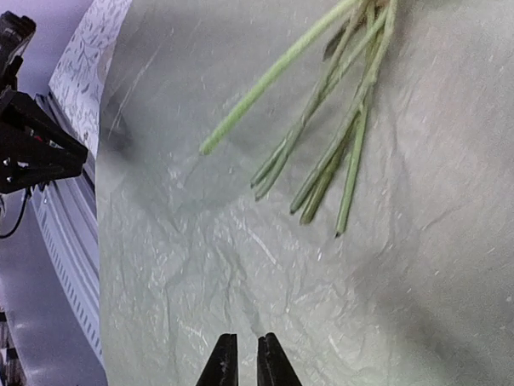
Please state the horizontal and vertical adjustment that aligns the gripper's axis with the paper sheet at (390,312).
3.1 in to the right, 1.1 in down

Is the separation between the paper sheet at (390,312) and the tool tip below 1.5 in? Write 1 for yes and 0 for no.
0

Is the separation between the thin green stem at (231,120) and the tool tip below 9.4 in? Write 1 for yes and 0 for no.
1

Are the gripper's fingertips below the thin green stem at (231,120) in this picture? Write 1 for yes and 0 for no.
1

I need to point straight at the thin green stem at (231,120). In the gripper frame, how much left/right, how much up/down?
0.3 in to the left, 2.2 in up

